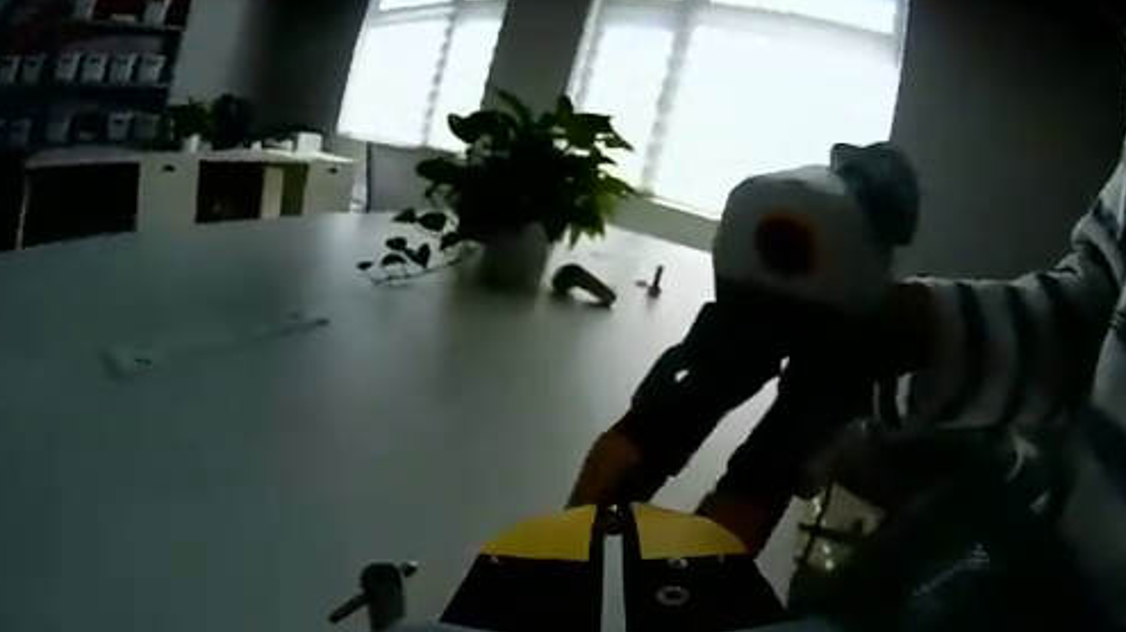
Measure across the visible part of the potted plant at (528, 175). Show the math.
Real span ~ 31.8 cm
Edges: (478, 253), (572, 108)
Span in pixels = sqrt((572 - 478)**2 + (253 - 108)**2) = 173 px
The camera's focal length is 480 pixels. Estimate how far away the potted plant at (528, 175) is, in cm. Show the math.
Depth = focal length * real span / span in pixels = 480 * 31.8 / 173 = 88.2 cm
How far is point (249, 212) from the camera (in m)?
2.967
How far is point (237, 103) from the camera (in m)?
2.606
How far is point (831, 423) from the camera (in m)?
0.164
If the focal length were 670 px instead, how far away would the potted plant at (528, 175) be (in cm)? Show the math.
Depth = focal length * real span / span in pixels = 670 * 31.8 / 173 = 123.2 cm
